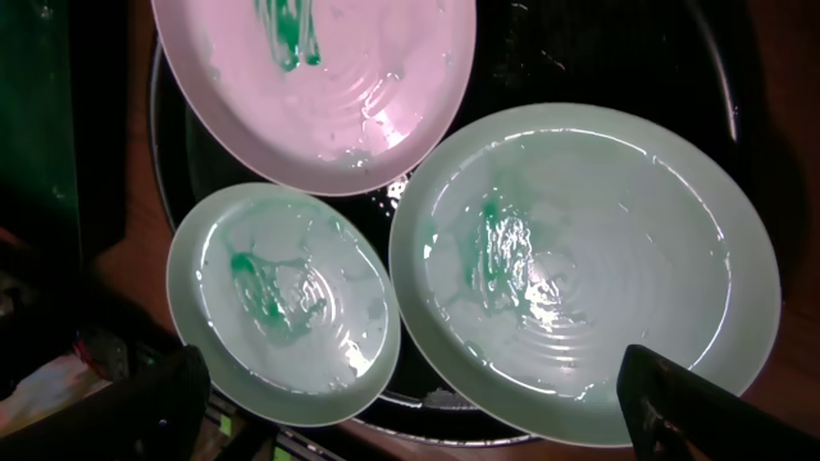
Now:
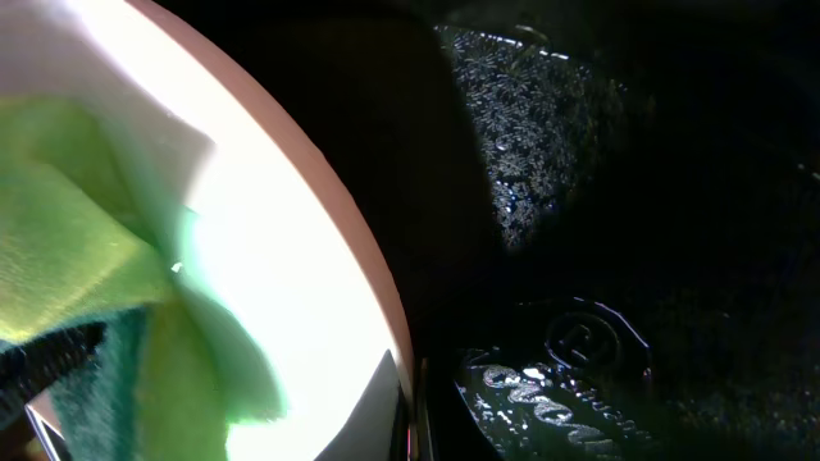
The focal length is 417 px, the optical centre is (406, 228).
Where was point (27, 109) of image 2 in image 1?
out of view
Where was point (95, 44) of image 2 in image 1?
out of view
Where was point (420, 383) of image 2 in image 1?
on the gripper
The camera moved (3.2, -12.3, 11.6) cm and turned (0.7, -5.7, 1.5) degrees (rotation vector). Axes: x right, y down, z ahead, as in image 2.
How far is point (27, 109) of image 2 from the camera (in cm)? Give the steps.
Match in image 1: out of view, so can't triangulate
Depth: about 10.1 cm
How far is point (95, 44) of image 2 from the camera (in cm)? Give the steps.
Match in image 1: out of view, so can't triangulate
Depth: about 9.1 cm
